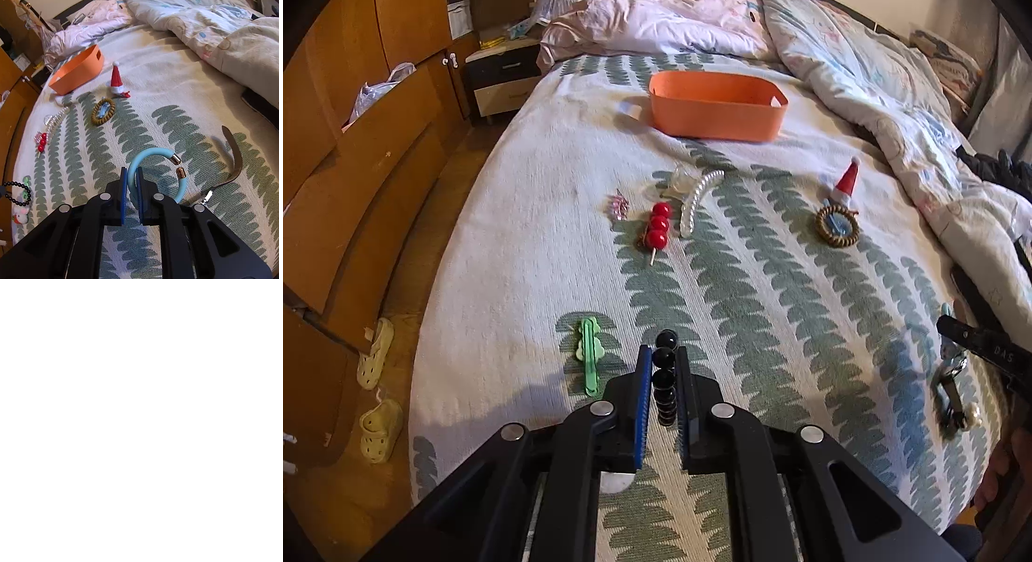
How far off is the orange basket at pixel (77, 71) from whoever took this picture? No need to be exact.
31 centimetres.
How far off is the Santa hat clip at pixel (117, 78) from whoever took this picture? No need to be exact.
25 centimetres.
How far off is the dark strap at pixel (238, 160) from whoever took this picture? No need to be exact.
13 centimetres.
